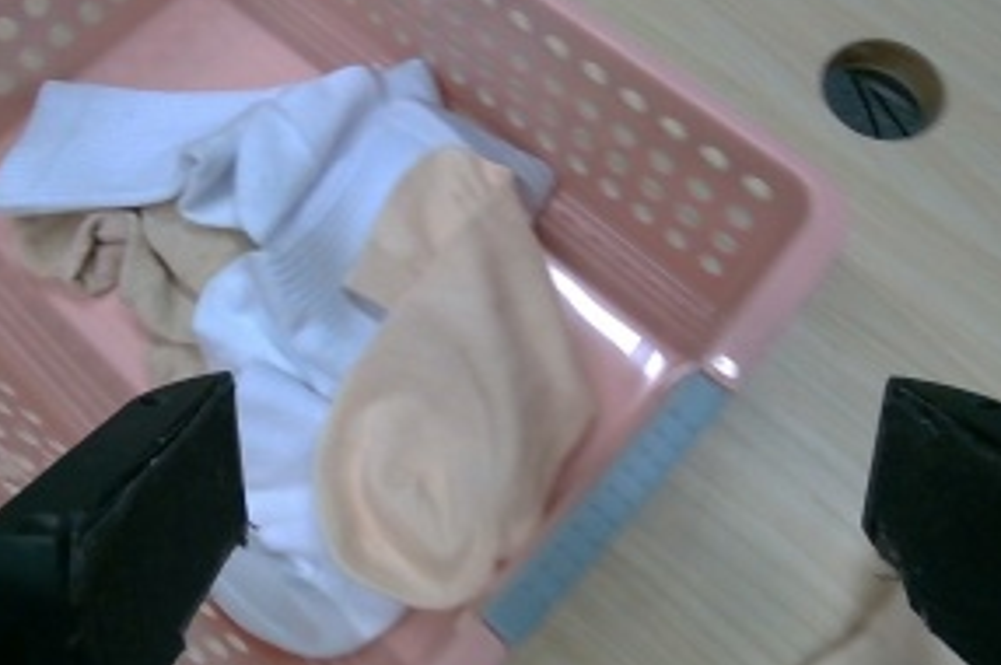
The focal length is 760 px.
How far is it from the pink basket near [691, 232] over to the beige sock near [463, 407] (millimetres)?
96 millimetres.

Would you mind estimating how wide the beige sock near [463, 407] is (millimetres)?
78 millimetres.

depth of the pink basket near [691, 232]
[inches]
10 inches.

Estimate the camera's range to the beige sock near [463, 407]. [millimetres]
238 millimetres.

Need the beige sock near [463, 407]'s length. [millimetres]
145 millimetres.

